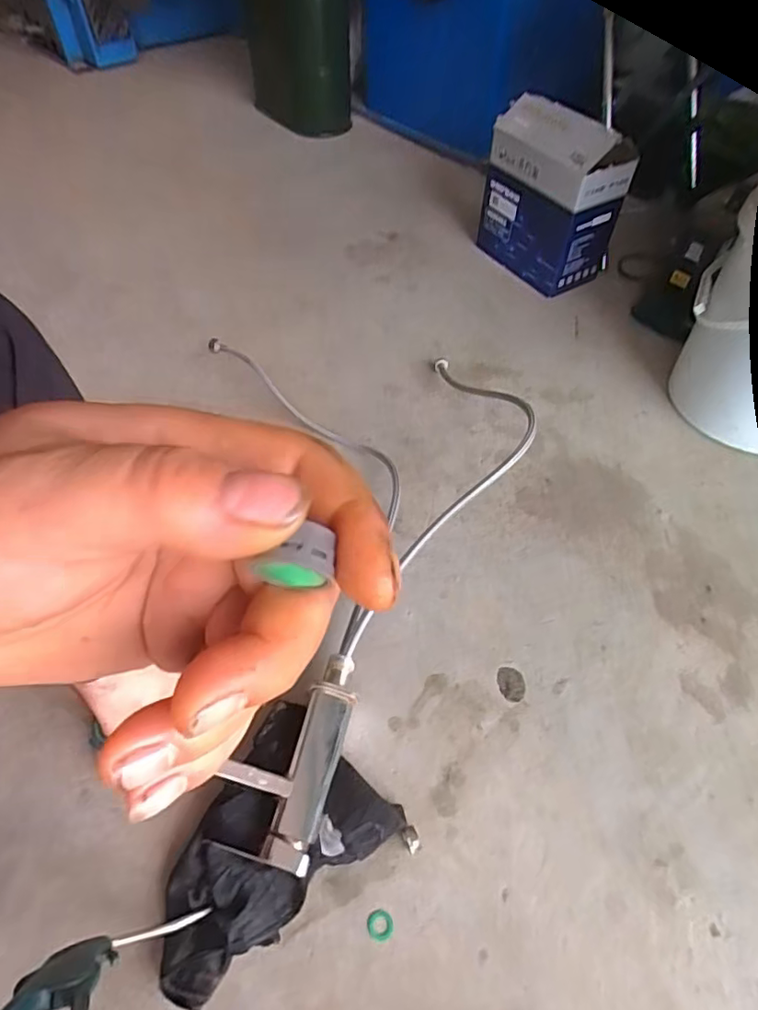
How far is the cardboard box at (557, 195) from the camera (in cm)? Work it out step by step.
Opposite edges: (579, 112), (524, 282)
Real size ~ 35.9 cm
Size in pixels = sqrt((579 - 524)**2 + (282 - 112)**2) = 179 px
Focal length ~ 570 px
Distance = focal length * real size / size in pixels = 570 * 35.9 / 179 = 114.3 cm
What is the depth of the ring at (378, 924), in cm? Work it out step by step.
Opposite edges: (380, 908), (380, 943)
Real size ~ 3.3 cm
Size in pixels = 943 - 908 = 35 px
Distance = focal length * real size / size in pixels = 570 * 3.3 / 35 = 53.7 cm
